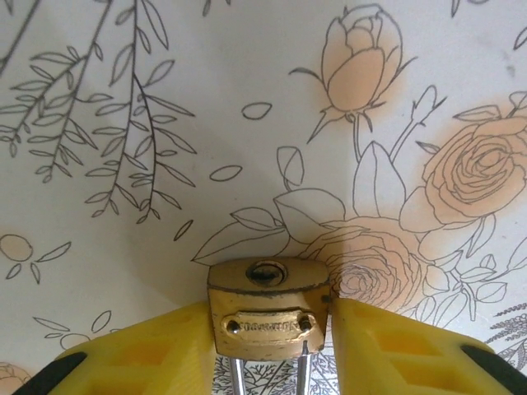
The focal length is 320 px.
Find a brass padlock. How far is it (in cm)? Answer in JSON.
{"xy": [269, 302], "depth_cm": 7.7}
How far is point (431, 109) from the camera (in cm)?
6.7
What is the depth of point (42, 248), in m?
0.080
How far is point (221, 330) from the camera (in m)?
0.082
